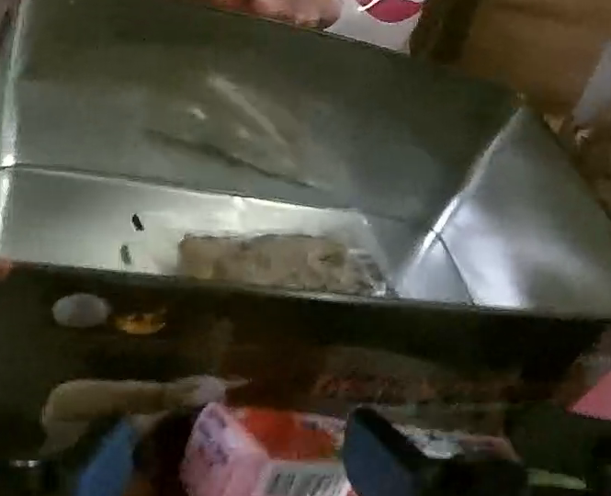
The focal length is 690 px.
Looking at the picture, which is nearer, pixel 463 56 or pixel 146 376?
pixel 146 376

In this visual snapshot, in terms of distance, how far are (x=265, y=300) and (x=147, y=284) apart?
2.5 centimetres

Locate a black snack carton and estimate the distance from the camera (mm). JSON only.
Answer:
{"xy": [295, 363], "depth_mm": 158}

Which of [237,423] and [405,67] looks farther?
[405,67]

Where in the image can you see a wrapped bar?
[277, 262]

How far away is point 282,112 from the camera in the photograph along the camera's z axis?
246 millimetres

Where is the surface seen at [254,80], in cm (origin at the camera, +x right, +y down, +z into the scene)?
(-1.7, -5.9, 23.8)

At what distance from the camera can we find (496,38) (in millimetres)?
376

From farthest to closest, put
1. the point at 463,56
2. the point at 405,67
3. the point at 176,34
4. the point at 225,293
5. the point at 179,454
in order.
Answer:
1. the point at 463,56
2. the point at 405,67
3. the point at 176,34
4. the point at 179,454
5. the point at 225,293

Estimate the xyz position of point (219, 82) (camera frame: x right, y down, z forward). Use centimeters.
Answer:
(-3.0, -5.8, 23.4)

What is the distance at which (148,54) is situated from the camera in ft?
0.724

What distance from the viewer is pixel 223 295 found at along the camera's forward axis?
138mm

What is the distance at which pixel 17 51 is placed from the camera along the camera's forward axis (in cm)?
19.9

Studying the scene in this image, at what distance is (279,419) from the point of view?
0.527 ft

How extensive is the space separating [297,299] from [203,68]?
0.117 metres

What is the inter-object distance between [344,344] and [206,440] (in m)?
0.039

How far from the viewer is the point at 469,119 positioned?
0.268m

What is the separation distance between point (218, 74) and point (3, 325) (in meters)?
0.135

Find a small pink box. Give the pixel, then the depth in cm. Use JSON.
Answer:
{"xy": [277, 473], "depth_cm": 14.6}

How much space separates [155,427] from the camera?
0.157 meters
